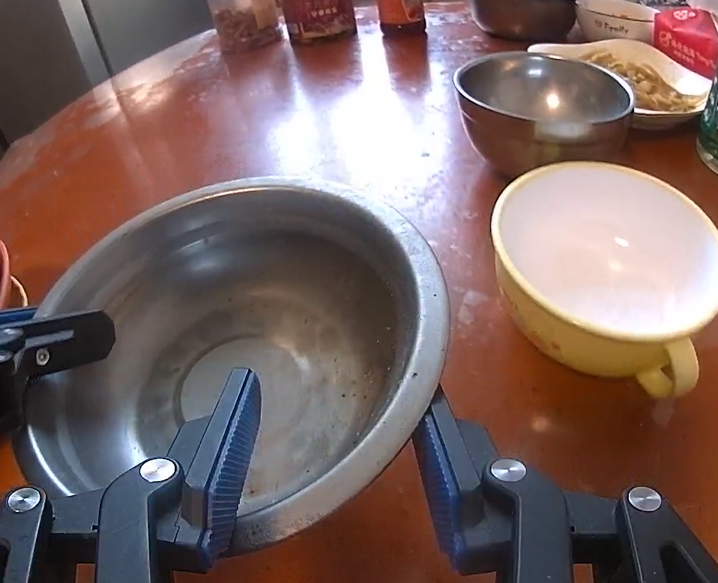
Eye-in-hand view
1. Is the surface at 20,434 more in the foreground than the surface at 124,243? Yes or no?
yes
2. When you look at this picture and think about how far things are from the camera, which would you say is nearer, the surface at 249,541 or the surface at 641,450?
the surface at 249,541
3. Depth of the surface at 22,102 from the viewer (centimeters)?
91.7 cm
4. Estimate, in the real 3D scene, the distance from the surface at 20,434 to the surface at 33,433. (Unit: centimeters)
0.4 cm
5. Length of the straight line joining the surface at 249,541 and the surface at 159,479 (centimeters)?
2.6 cm
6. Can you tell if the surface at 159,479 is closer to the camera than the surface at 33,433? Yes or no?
yes
